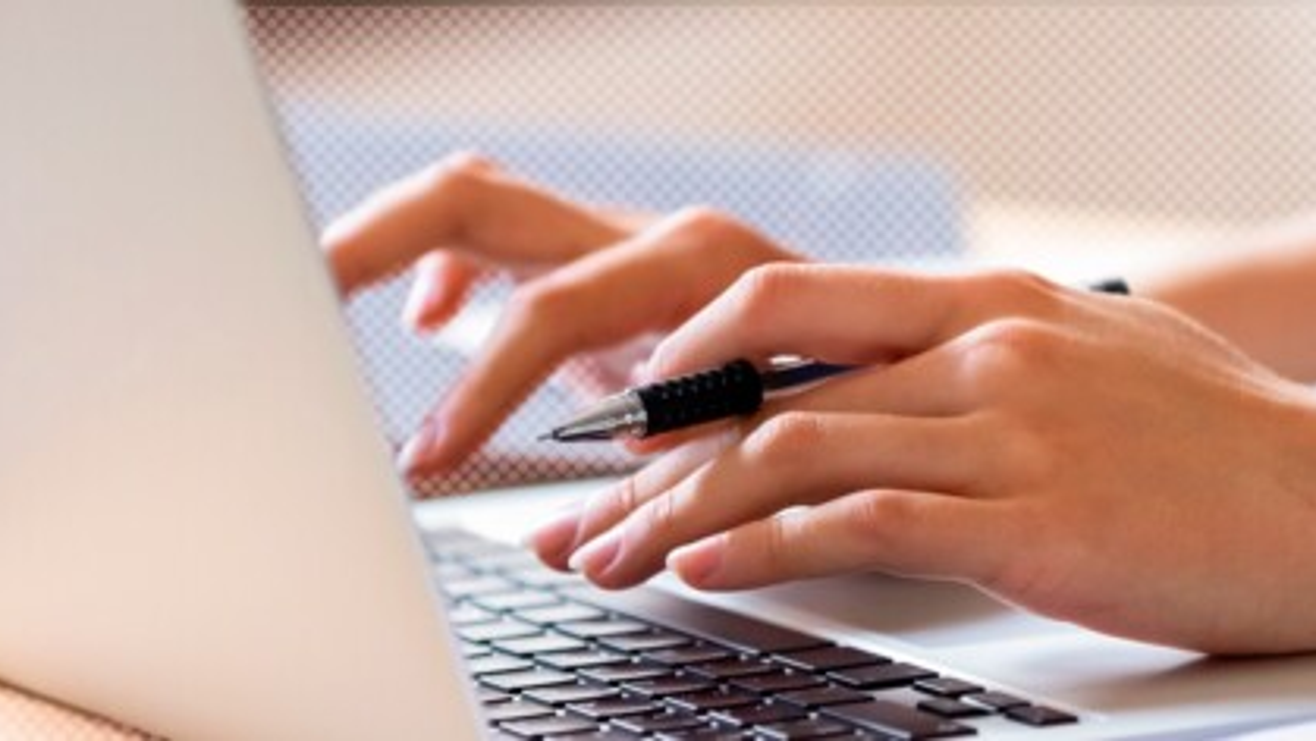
Question: Check whether the width of the pen at x=708, y=394 is under 2 cm.
Answer: Yes

Question: What's the depth to the pen at x=708, y=394? Tell me briefly.
Answer: 88 cm.

